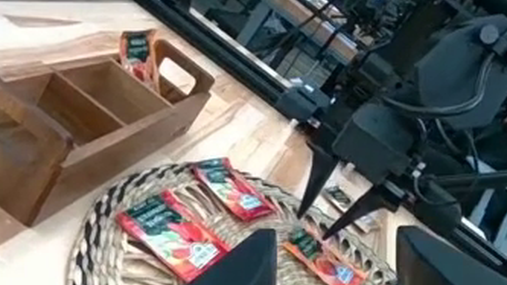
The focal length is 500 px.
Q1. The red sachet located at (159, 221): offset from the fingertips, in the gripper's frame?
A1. left: 11.2 cm; down: 10.7 cm; forward: 23.3 cm

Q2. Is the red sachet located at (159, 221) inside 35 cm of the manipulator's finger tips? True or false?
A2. true

